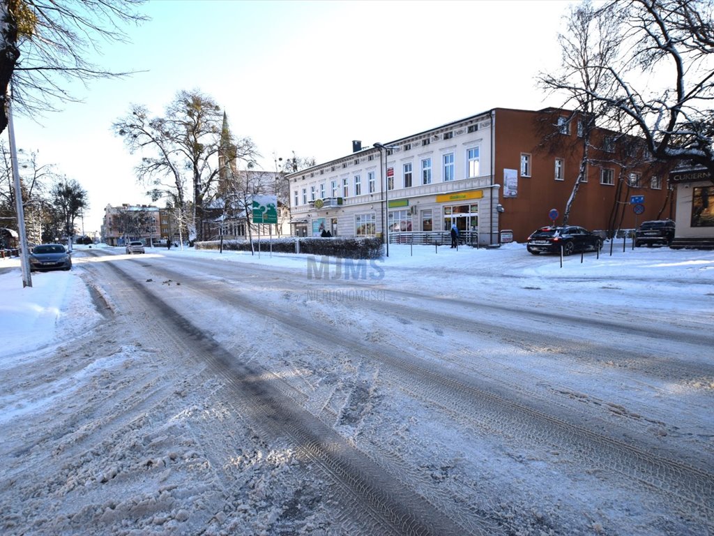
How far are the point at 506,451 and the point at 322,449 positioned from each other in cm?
135

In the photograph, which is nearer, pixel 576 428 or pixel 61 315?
pixel 576 428

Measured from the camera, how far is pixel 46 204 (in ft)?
127

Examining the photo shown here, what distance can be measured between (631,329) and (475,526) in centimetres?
569

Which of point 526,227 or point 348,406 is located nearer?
point 348,406

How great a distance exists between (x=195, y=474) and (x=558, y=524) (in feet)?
7.27

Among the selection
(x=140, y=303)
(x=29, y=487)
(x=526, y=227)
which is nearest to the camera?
(x=29, y=487)

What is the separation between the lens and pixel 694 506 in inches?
86.6

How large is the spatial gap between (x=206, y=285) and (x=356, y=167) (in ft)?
95.7

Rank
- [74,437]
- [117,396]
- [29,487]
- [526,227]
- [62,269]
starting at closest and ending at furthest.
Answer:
[29,487] → [74,437] → [117,396] → [62,269] → [526,227]

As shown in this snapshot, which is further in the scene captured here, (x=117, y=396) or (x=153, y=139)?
(x=153, y=139)

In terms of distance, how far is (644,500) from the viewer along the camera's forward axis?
225 cm

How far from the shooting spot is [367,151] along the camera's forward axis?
3660 centimetres

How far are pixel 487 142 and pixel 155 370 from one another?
26509 millimetres

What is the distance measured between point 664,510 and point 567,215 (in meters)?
26.6

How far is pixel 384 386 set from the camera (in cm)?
388

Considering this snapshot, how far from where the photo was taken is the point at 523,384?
155 inches

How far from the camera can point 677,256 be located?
16.2 metres

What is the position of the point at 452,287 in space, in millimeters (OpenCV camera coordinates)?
(2893, 577, 11411)

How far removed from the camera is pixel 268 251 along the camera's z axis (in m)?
31.0

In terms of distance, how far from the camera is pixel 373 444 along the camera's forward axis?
2.83m

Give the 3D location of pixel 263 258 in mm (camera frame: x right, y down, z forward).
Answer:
(-6342, -659, 24841)

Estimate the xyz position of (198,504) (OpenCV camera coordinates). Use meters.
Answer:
(-0.95, 1.41, 2.18)
